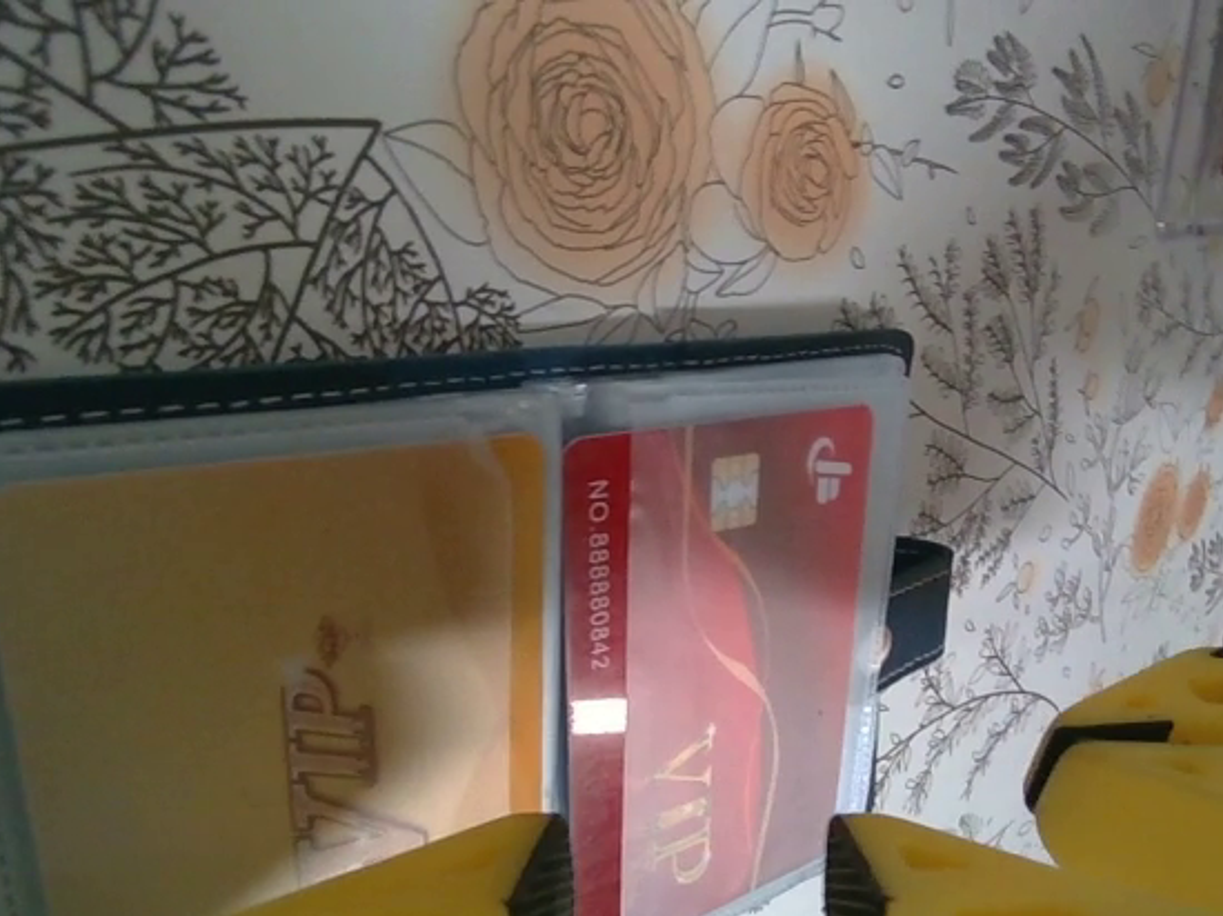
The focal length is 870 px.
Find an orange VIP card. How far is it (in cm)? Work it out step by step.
Location: (272, 661)
Edges: (15, 742), (544, 690)
Size in the image = sqrt((544 - 15)^2 + (742 - 690)^2) = 532 px
Real size: about 5.5 cm
Depth = focal length * real size / size in the image = 870 * 5.5 / 532 = 9.0 cm
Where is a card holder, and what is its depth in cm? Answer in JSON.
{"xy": [307, 472], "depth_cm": 8.7}
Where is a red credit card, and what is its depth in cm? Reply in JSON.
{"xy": [712, 539], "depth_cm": 12.5}
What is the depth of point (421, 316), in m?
0.100
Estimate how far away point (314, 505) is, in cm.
8.8
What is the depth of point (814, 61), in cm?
13.3
